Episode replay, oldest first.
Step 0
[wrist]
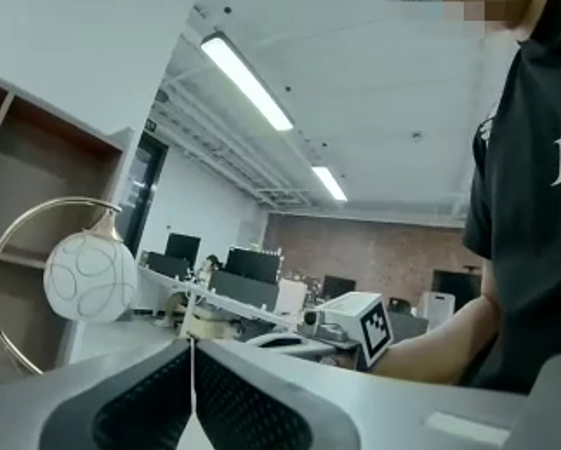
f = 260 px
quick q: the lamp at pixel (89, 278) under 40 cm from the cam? Yes.
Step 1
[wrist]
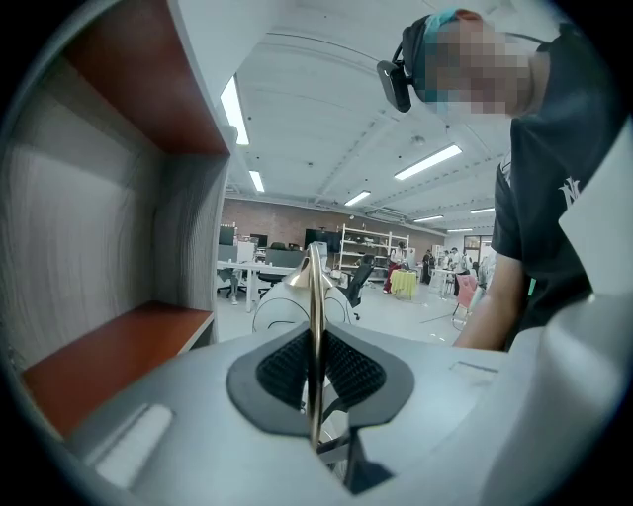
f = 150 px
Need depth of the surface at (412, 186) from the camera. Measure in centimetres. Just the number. 337
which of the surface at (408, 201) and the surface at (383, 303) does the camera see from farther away surface at (408, 201)
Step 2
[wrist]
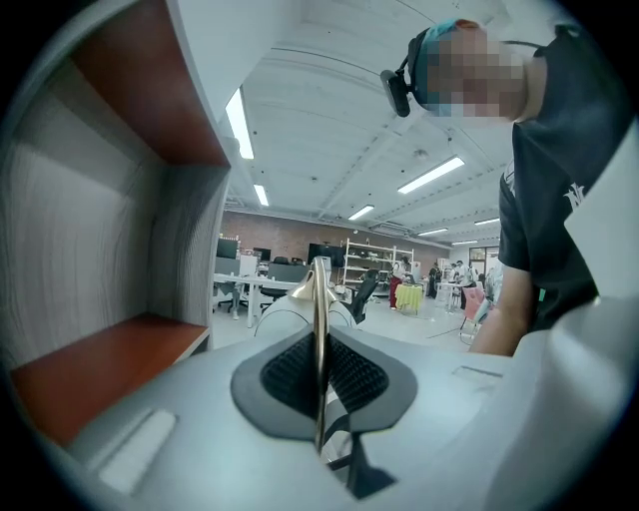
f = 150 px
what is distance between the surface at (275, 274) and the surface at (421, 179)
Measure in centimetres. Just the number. 274
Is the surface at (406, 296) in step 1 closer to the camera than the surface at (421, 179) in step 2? No.
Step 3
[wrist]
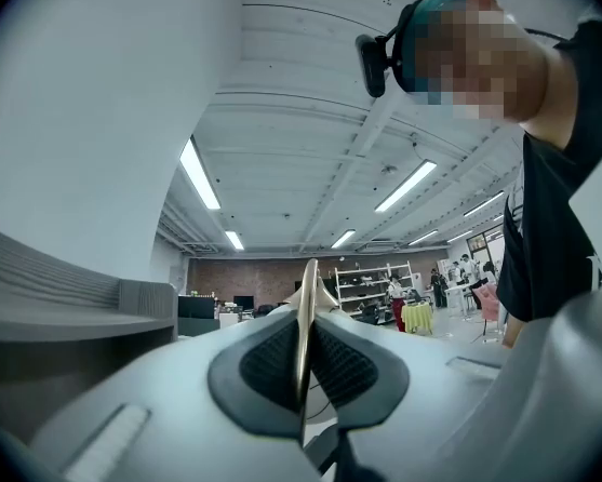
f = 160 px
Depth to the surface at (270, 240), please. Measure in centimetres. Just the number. 478
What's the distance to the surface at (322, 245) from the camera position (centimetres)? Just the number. 491
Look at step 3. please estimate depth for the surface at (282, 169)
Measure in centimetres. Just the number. 212
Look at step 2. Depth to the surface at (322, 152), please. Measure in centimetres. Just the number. 227
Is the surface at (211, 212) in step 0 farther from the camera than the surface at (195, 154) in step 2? Yes.
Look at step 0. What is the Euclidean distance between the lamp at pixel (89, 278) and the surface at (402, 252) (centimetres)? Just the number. 539
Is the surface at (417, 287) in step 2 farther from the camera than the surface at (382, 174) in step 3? Yes.
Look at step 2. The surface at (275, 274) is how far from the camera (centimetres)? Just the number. 227
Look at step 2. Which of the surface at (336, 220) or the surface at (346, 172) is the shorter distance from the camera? surface at (346, 172)
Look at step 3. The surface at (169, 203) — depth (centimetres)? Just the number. 237
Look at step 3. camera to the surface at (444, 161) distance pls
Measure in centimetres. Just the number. 195
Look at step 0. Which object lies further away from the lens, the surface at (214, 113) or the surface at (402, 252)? surface at (402, 252)
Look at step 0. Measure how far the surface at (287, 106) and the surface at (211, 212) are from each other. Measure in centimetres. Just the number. 263
